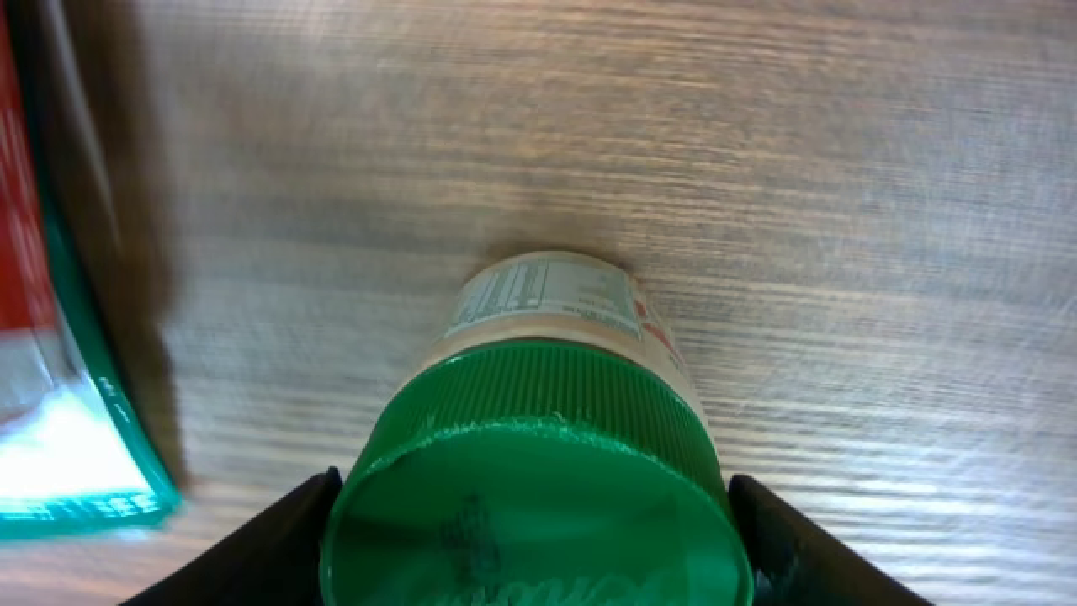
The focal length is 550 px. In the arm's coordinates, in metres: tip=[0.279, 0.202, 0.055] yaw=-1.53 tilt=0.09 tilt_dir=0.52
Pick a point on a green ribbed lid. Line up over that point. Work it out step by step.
Green ribbed lid: at (530, 489)
Going straight down, the gripper lands at: (532, 502)
Error right in the image ~ 0.001 m
Error up in the image ~ 0.017 m
Image right, in the arm's axes = (cos(yaw), sin(yaw)) = (cos(-1.53), sin(-1.53)) = (0.041, -0.999)
Image up, in the arm's axes = (-sin(yaw), cos(yaw)) = (0.999, 0.041)
Move = error right * image right + error up * image up = 0.001 * (0.041, -0.999) + 0.017 * (0.999, 0.041) = (0.017, 0.000) m
Target = tip + move = (0.279, 0.202) + (0.017, 0.000) = (0.296, 0.202) m
Length of the move = sqrt(0.017**2 + 0.000**2) = 0.017 m
Lined up before the move (within 0.02 m)? 0.017 < 0.02, so yes
